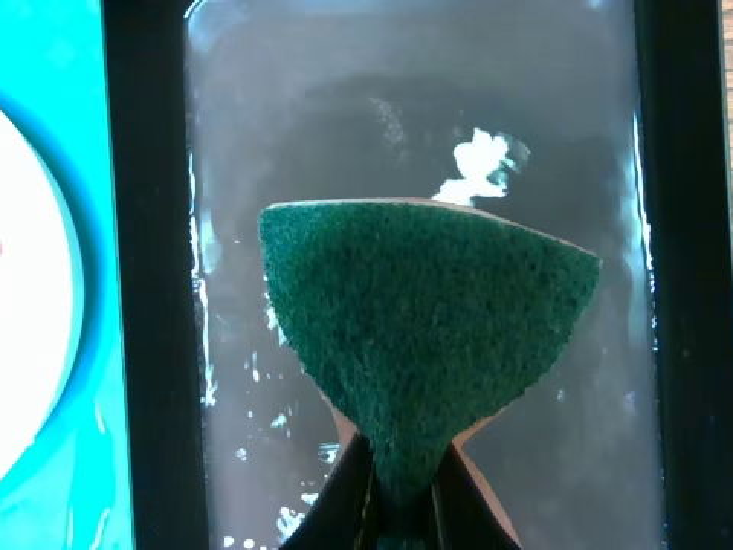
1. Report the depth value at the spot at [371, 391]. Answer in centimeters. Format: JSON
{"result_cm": 8}
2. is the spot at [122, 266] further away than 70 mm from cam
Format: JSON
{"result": true}
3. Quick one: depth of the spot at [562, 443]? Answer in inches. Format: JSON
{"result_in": 7}
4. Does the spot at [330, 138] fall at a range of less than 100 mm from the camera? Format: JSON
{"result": false}
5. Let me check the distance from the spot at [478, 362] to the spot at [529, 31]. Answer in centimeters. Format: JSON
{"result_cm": 15}
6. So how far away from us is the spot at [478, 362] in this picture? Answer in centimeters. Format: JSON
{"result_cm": 8}
